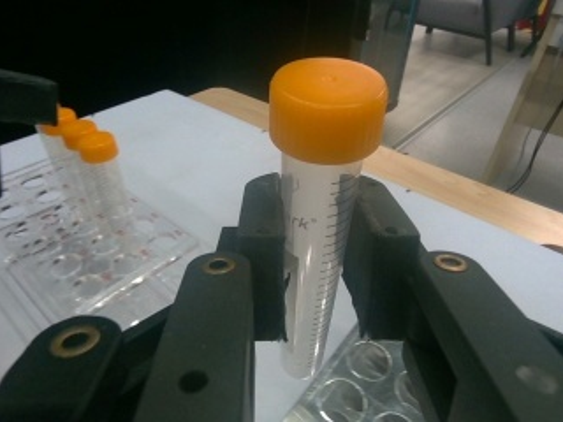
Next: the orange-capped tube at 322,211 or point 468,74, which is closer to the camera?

It's the orange-capped tube at 322,211.

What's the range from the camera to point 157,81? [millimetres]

Around 1121mm.

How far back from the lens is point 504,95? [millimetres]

Around 2518mm.

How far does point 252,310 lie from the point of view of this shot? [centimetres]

Depth: 6.1cm.

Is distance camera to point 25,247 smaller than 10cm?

No

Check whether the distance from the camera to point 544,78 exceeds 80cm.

Yes

